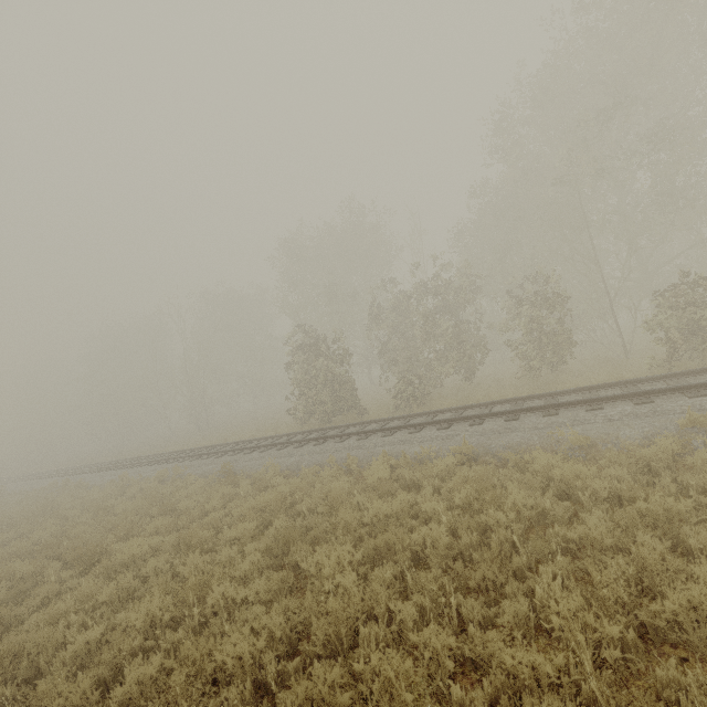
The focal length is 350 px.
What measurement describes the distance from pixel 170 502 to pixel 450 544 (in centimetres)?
1073

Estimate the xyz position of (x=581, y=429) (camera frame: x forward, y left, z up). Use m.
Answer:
(8.24, -5.32, -1.76)

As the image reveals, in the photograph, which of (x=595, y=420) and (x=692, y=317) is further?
(x=692, y=317)

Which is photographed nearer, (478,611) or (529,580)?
(478,611)

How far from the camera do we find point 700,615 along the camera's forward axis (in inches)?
128

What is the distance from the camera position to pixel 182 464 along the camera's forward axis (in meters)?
17.3

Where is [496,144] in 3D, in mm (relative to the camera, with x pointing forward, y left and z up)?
(20594, -8334, 12195)

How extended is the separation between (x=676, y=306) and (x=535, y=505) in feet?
34.3

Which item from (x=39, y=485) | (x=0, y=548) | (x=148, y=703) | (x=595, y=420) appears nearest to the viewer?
(x=148, y=703)

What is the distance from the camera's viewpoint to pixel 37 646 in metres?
5.33

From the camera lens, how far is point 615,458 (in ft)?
22.0

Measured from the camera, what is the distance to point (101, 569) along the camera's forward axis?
7434 millimetres

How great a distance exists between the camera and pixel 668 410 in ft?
25.6

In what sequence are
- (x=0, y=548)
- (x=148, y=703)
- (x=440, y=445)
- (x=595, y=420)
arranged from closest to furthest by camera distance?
(x=148, y=703)
(x=595, y=420)
(x=440, y=445)
(x=0, y=548)

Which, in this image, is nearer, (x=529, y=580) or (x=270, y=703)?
(x=270, y=703)

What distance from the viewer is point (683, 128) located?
14.6m

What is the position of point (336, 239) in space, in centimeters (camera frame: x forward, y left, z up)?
(3147, 152, 1018)

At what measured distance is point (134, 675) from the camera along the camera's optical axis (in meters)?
4.18

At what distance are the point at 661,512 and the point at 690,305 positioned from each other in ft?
32.0

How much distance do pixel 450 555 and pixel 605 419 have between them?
5587mm

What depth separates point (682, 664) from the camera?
326cm

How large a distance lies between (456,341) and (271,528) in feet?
42.0
